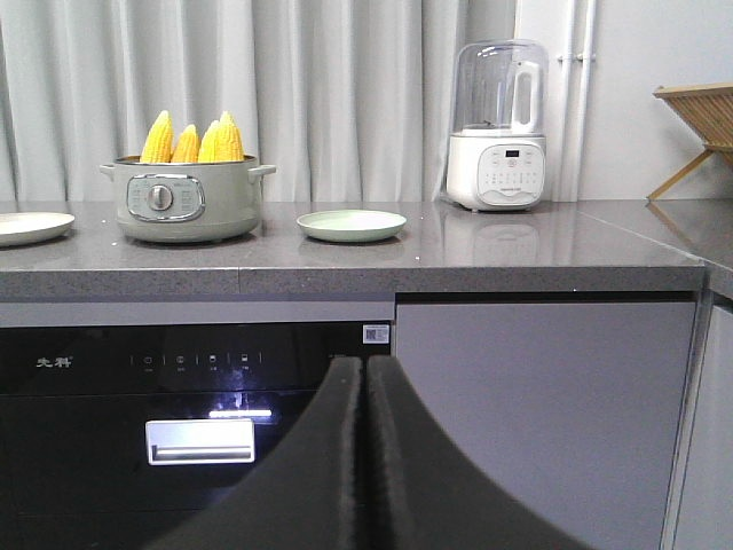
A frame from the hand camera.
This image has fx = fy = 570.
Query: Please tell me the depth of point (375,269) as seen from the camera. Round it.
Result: Approximately 0.8 m
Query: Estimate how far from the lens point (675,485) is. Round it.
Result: Approximately 0.9 m
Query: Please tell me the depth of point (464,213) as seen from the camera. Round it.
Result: Approximately 1.2 m
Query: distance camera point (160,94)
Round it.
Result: Approximately 1.4 m
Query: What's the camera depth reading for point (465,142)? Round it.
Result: Approximately 1.2 m
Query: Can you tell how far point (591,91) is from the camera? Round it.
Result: Approximately 1.4 m
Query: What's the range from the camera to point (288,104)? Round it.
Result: Approximately 1.4 m
